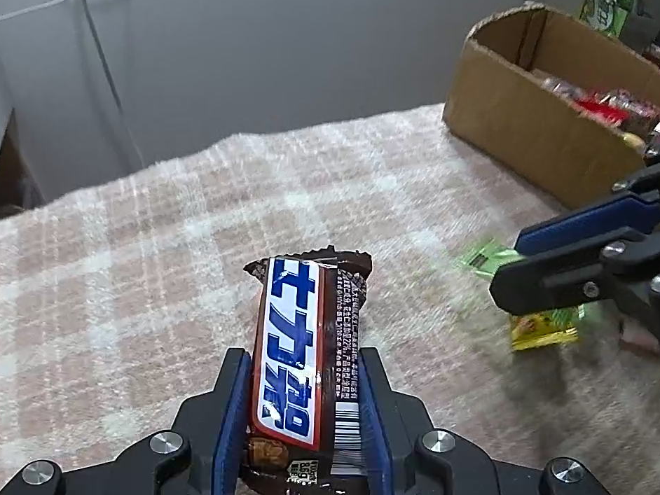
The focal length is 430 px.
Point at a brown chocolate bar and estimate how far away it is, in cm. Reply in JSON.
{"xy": [304, 424], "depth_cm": 9.7}
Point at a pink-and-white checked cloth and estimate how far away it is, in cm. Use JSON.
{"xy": [59, 332], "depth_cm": 15.3}
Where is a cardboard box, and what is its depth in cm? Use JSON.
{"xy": [499, 105], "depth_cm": 20.3}
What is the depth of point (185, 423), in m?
0.085
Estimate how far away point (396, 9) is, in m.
0.599
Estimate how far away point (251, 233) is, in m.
0.187
